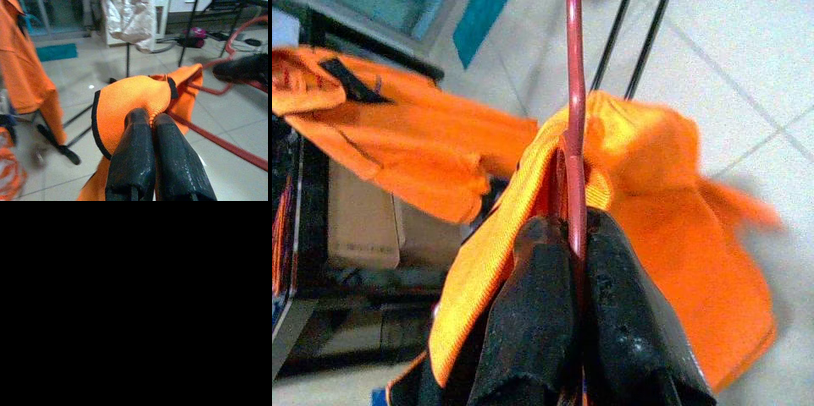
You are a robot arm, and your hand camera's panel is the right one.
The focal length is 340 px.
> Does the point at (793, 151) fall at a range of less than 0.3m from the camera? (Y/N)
N
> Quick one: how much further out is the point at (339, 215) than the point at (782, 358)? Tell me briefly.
With the point at (782, 358) set to zero depth, the point at (339, 215) sits at 0.352m.
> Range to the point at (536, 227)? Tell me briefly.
Relative to the camera, the point at (536, 227) sits at a depth of 0.080m.
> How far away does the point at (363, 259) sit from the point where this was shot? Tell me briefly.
Measured from the camera, the point at (363, 259) is 0.960m away.
